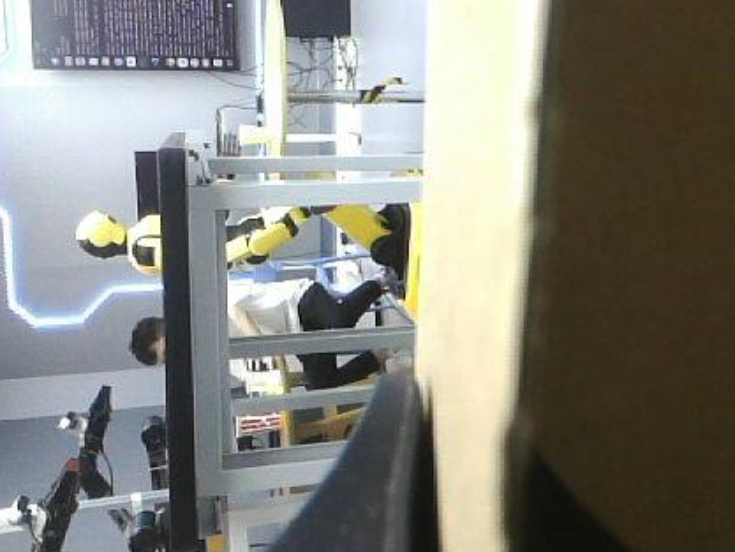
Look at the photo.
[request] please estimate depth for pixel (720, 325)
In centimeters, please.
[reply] The depth is 8 centimeters.
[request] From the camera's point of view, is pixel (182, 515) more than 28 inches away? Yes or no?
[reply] yes
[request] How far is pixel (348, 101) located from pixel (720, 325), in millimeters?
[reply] Straight line: 3529 millimeters.
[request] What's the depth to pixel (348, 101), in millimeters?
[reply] About 3534 millimeters.
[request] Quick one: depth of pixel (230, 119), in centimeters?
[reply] 526 centimeters from the camera.
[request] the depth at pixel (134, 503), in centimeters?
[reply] Pixel (134, 503) sits about 211 centimeters away.
